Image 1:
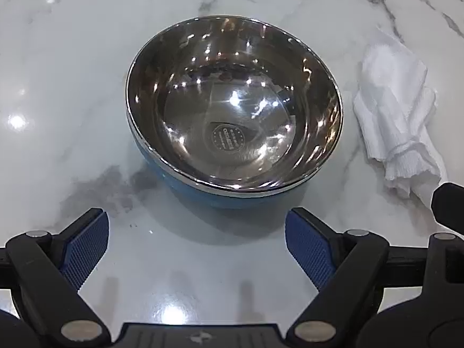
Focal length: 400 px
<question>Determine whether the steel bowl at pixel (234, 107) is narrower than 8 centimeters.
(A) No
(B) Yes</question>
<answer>A</answer>
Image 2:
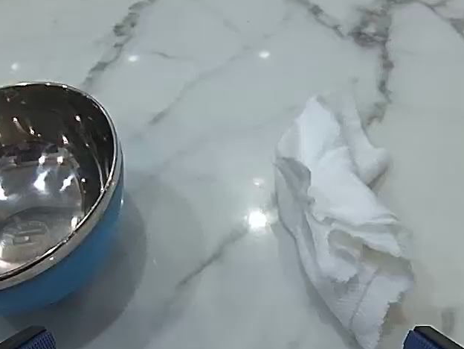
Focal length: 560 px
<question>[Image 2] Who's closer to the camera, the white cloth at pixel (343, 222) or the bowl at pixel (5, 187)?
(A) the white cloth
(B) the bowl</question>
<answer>A</answer>
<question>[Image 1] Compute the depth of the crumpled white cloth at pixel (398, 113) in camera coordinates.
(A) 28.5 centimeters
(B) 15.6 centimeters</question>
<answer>A</answer>
